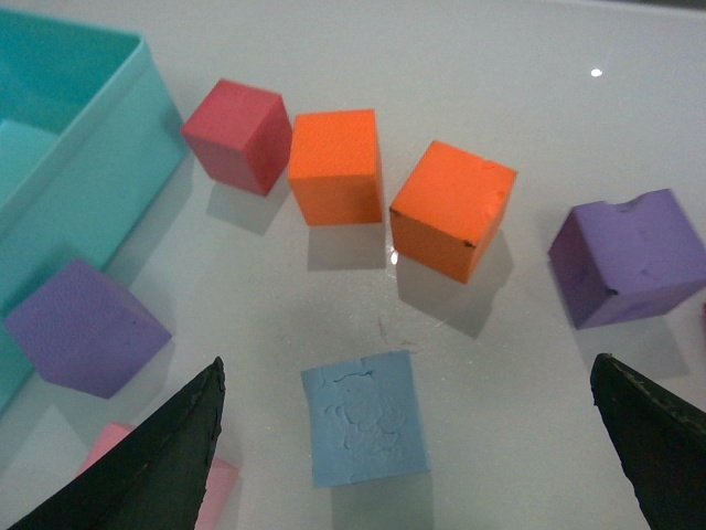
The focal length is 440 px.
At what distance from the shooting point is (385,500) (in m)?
0.266

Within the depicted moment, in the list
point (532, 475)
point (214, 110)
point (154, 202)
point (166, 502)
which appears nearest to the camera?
point (166, 502)

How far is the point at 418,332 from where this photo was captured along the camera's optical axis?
311 millimetres

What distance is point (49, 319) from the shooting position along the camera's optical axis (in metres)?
0.278

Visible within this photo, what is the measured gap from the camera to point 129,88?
1.062 feet

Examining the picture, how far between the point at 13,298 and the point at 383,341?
254 millimetres

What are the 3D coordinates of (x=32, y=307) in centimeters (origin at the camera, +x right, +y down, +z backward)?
(-20.9, 2.4, -28.3)

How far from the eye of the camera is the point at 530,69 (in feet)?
1.317

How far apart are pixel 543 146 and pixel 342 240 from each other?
183 millimetres

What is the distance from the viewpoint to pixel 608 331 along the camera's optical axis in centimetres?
29.3

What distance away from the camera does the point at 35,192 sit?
0.282 metres

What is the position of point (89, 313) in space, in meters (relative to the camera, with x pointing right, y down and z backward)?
(-0.169, 0.027, -0.279)

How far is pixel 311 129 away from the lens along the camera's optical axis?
0.319 meters

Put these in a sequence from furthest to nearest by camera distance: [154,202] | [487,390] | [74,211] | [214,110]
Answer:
[154,202] → [214,110] → [74,211] → [487,390]

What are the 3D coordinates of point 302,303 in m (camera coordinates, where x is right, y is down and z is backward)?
(-0.039, 0.025, -0.333)

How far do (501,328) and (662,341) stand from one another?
0.102m

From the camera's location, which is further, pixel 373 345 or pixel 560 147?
pixel 560 147

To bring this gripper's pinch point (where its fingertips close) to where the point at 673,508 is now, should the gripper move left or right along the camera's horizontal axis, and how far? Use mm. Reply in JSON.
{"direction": "right", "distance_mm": 49}

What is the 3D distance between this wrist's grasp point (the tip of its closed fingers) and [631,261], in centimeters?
20.9

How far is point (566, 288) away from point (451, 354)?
0.294 feet

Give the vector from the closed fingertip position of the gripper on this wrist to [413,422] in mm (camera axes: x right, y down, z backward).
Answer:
(22, 54, -120)

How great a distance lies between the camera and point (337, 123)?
0.319 metres

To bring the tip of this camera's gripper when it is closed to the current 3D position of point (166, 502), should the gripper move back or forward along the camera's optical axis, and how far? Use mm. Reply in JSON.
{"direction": "back", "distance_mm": 25}

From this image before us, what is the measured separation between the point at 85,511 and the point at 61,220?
0.308m

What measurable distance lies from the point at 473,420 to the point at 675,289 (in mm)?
139

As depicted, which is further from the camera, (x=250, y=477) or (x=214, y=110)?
(x=214, y=110)

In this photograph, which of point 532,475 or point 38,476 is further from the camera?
point 38,476
